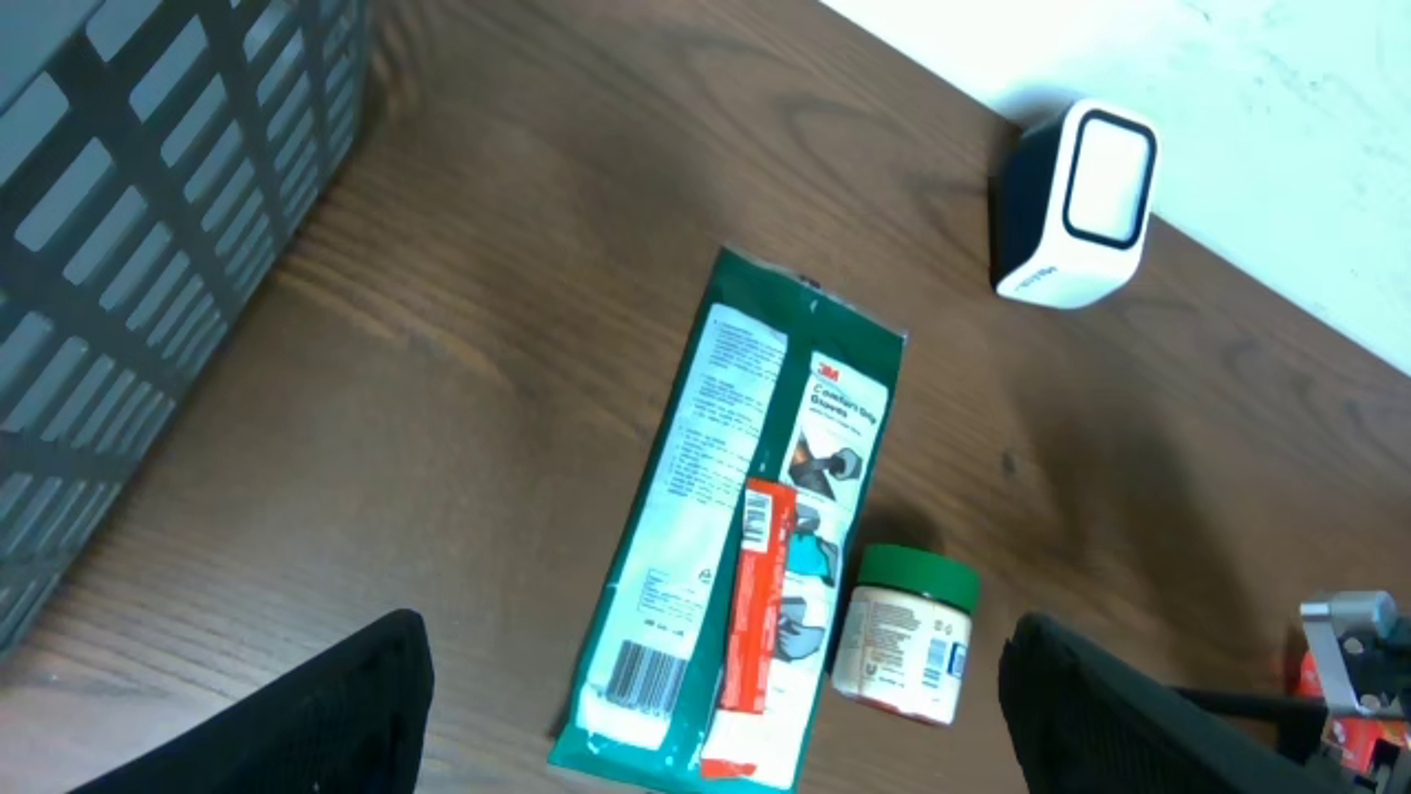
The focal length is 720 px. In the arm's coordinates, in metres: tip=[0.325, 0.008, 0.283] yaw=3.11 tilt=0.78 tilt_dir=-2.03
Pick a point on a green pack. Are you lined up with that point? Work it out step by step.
Green pack: pixel (790, 365)
Spot straight below the gripper: (482, 589)
Offset right in the image: about 0.166 m
Offset up in the image: about 0.132 m
Image right, in the arm's axes = (cos(yaw), sin(yaw)) = (cos(3.11), sin(3.11)) = (-1.000, 0.032)
Image up, in the arm's axes = (-sin(yaw), cos(yaw)) = (-0.032, -1.000)
Move = offset right * image right + offset up * image up = 0.166 * (-1.000, 0.032) + 0.132 * (-0.032, -1.000) = (-0.170, -0.127) m
Goal = tip + move = (0.325, 0.008) + (-0.170, -0.127) = (0.155, -0.119) m
Distance to move = sqrt((-0.170)^2 + (-0.127)^2) = 0.212 m
Lined up (within 0.02 m)? 0.212 >= 0.02, so no
